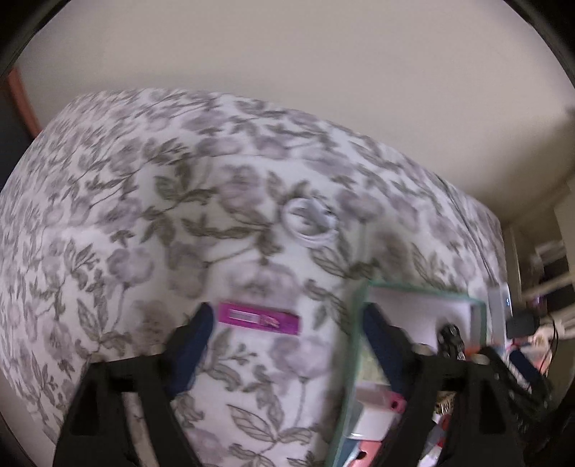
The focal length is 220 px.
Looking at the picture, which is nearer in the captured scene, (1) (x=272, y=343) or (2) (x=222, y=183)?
(1) (x=272, y=343)

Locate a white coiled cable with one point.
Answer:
(311, 223)

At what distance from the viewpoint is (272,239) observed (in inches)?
9.39

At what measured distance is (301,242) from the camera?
0.24 metres

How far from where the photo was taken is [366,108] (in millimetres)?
304

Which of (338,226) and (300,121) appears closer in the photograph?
(338,226)

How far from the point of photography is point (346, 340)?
0.691ft

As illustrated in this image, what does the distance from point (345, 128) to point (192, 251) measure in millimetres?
315

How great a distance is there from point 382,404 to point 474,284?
0.26 meters

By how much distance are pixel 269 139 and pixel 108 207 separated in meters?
0.25

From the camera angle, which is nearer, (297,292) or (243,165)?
(297,292)

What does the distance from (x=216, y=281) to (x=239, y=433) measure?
16.2cm

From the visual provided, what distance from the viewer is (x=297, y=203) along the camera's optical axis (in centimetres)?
24.6

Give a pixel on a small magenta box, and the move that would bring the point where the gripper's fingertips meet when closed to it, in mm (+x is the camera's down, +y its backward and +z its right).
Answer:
[259,320], offset (33, -65, -25)

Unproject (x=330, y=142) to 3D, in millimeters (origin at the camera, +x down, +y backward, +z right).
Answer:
(-163, -312, 68)

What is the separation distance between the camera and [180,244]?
22.0 cm

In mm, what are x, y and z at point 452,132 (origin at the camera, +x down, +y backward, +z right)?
(-206, -274, 301)

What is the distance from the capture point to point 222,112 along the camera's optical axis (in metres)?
0.31

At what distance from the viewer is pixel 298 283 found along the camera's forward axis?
225 millimetres

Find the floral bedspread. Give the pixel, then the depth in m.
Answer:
[144, 201], 0.231 m
